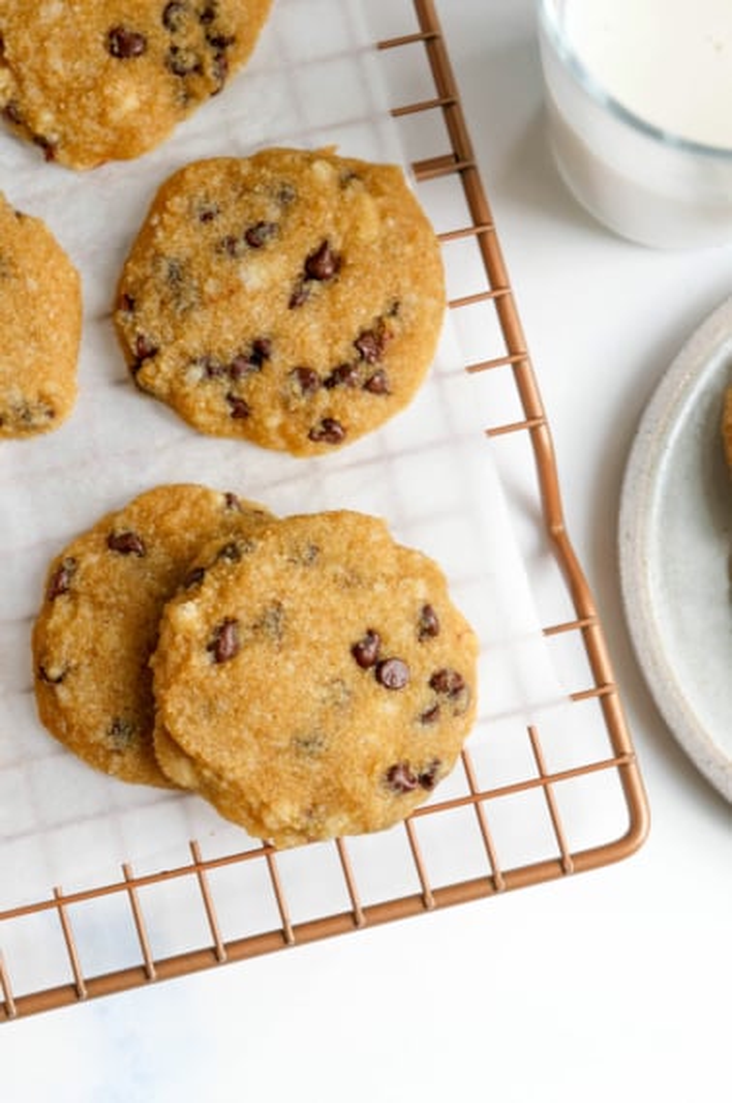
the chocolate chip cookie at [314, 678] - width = 3 inches.
